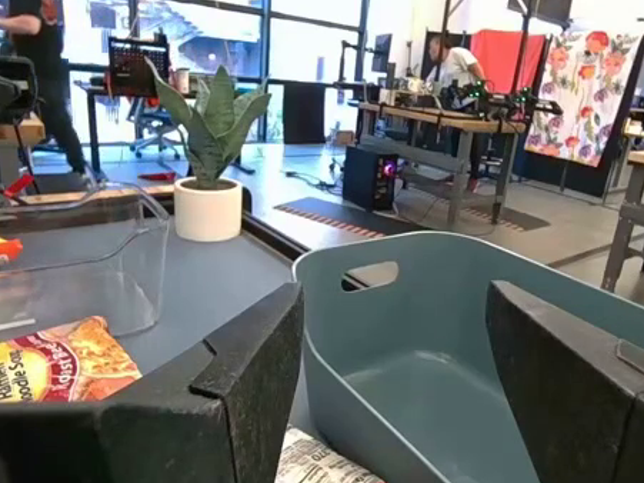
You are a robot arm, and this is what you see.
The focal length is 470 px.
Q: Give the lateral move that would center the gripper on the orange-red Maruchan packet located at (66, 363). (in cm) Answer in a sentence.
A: In the left-right direction, the orange-red Maruchan packet located at (66, 363) is displaced from the claw by 20.3 centimetres left.
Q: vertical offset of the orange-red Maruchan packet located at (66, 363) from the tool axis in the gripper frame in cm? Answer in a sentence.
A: In the wrist camera image, the vertical offset of the orange-red Maruchan packet located at (66, 363) from the gripper's pointing line is 13.3 centimetres down.
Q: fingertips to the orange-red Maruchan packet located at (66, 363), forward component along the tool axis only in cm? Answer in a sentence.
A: Along where the gripper points, the separation between its tips and the orange-red Maruchan packet located at (66, 363) is 15.4 centimetres.
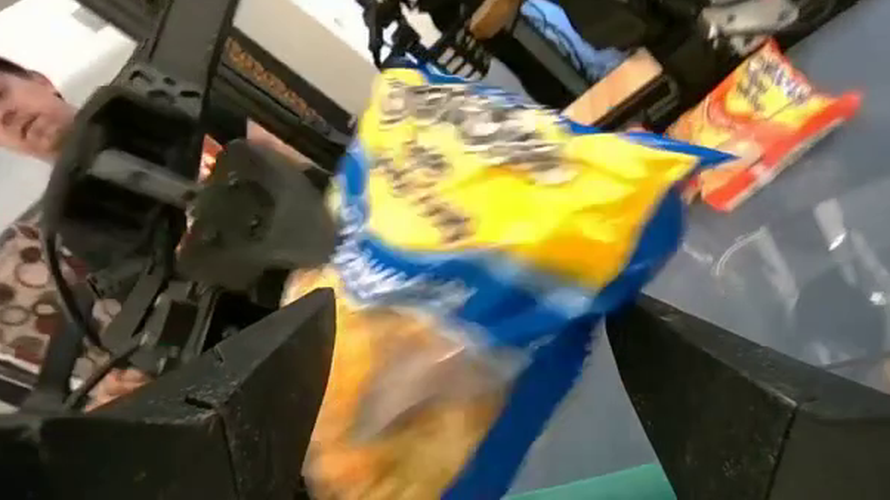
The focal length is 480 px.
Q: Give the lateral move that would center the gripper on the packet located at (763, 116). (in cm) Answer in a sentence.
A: In the left-right direction, the packet located at (763, 116) is displaced from the claw by 23.6 centimetres right.
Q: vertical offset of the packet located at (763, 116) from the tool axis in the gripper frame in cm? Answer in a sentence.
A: In the wrist camera image, the vertical offset of the packet located at (763, 116) from the gripper's pointing line is 1.0 centimetres up.
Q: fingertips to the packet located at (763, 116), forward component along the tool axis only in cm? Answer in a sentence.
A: Along where the gripper points, the separation between its tips and the packet located at (763, 116) is 27.3 centimetres.
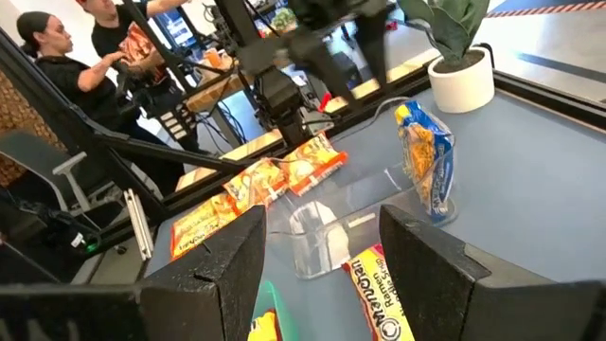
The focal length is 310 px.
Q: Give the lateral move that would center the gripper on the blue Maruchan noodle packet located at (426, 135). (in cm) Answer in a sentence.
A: In the left-right direction, the blue Maruchan noodle packet located at (426, 135) is displaced from the claw by 12.3 centimetres right.
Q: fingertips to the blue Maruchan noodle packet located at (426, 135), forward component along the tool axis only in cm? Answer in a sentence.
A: Along where the gripper points, the separation between its tips and the blue Maruchan noodle packet located at (426, 135) is 22.2 centimetres.
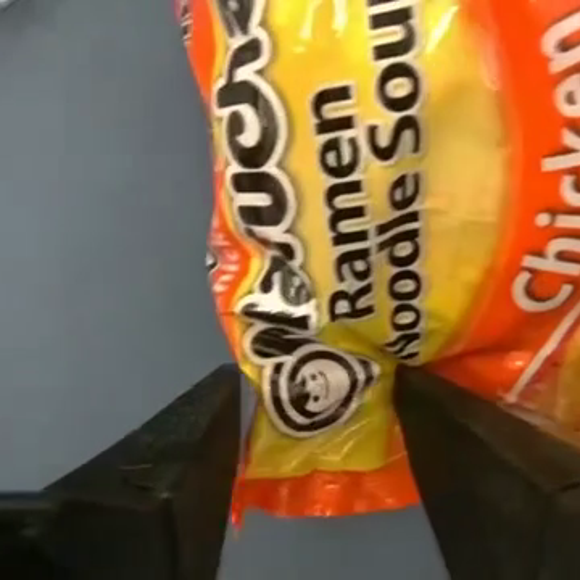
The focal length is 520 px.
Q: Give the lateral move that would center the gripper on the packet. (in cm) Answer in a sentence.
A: In the left-right direction, the packet is displaced from the claw by 2.8 centimetres right.
